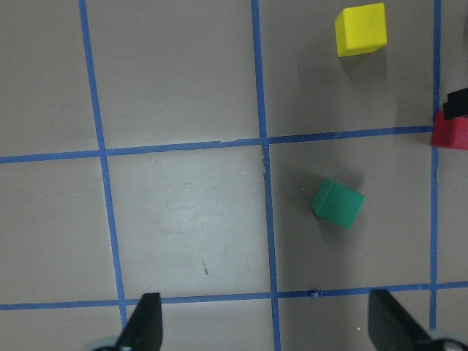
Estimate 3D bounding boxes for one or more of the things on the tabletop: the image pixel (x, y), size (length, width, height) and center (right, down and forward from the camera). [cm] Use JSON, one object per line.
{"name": "yellow cube", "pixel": [361, 29], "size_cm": [5.5, 5.4, 4.5], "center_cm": [15.8, -18.2, 43.5]}

